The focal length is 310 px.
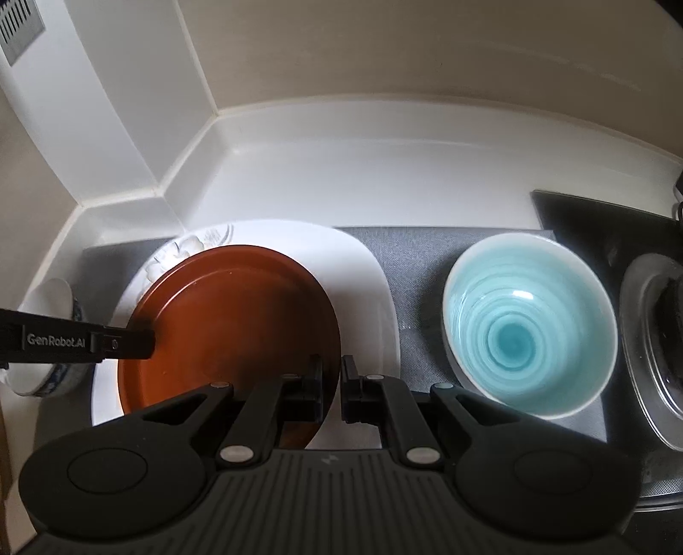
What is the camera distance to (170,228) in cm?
29.9

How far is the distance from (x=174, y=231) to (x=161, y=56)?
190 millimetres

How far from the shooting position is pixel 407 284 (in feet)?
0.75

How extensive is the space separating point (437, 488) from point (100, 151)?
1.142ft

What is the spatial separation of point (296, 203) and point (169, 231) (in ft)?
0.46

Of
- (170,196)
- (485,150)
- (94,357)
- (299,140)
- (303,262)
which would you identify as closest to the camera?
(94,357)

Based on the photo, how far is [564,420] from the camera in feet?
0.51

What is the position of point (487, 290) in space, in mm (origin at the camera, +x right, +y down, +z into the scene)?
(105, 4, 195)

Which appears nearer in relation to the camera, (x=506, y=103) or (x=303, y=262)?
(x=303, y=262)

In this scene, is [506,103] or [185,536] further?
[506,103]

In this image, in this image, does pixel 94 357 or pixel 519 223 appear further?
pixel 519 223

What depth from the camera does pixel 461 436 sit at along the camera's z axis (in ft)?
0.21

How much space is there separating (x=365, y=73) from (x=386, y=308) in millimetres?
260

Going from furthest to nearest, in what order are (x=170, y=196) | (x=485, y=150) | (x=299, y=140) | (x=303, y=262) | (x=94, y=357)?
(x=299, y=140) → (x=485, y=150) → (x=170, y=196) → (x=303, y=262) → (x=94, y=357)

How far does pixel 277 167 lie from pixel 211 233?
13.9 cm

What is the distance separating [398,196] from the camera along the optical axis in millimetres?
285

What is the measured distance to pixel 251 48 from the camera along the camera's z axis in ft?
0.87

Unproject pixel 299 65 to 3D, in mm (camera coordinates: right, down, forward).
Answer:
(-36, -237, 282)

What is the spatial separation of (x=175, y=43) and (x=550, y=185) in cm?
43.2

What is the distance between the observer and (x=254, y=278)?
18.6 centimetres

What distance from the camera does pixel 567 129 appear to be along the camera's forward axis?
10.24 inches

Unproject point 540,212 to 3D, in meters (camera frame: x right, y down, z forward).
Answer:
(0.200, -0.069, 0.251)

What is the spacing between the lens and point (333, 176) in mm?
312
